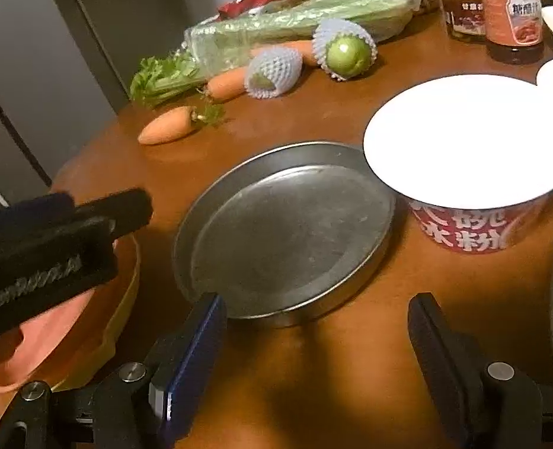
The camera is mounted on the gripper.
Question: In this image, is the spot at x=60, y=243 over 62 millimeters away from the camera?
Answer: yes

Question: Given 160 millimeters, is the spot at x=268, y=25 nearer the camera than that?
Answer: no

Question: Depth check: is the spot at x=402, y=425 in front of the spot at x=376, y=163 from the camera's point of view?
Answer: yes

